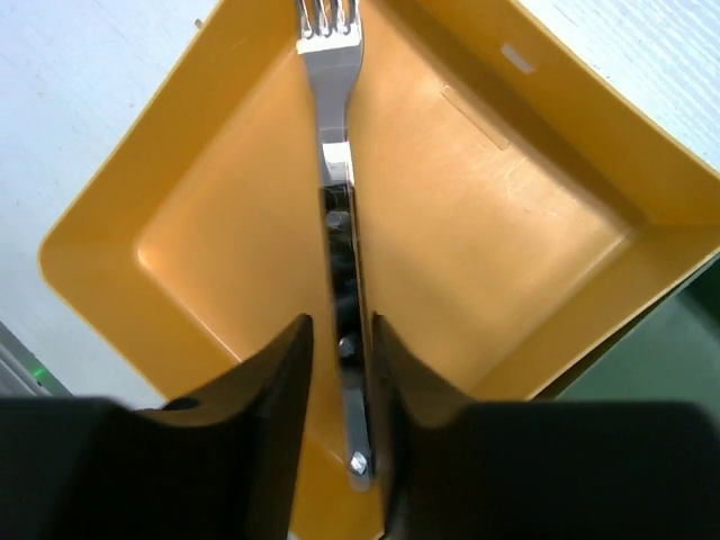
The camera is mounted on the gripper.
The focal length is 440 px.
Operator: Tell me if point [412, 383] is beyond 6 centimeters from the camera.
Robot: Yes
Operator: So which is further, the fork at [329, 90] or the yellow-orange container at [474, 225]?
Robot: The more distant is the yellow-orange container.
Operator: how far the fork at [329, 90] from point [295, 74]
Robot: I get 6.4 centimeters.
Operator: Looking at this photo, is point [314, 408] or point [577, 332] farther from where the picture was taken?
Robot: Point [314, 408] lies farther out.
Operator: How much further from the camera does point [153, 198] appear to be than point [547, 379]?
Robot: It's 5.5 centimeters deeper.
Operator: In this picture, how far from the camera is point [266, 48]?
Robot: I'd estimate 19.5 centimeters.
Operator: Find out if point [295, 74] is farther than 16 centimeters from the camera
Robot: Yes
